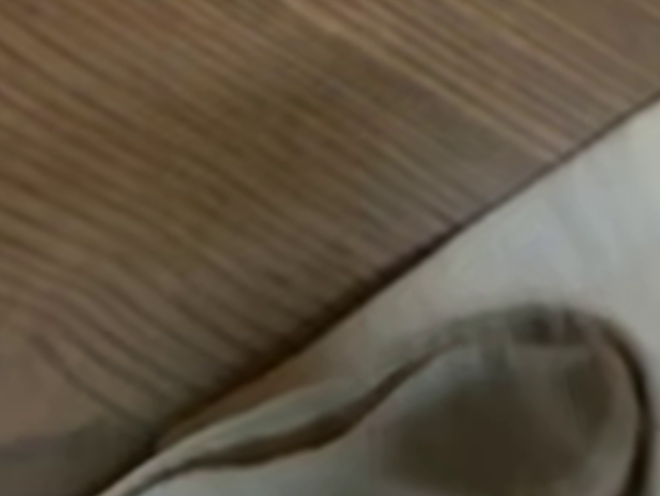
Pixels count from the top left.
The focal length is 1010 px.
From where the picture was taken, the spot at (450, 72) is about 22.1 cm away.
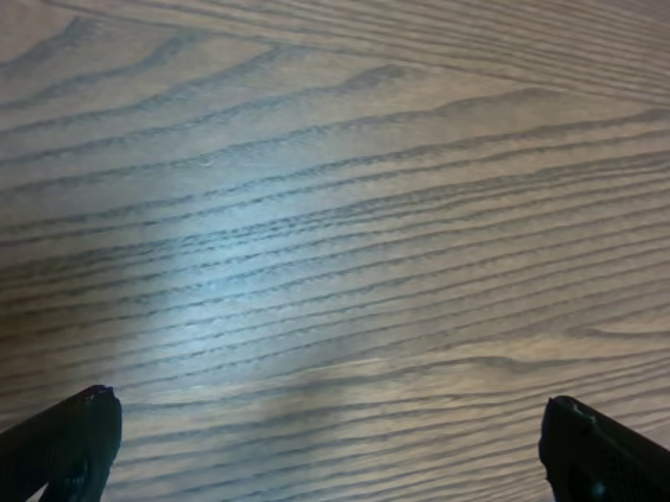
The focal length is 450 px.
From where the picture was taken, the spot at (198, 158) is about 15.4 cm away.
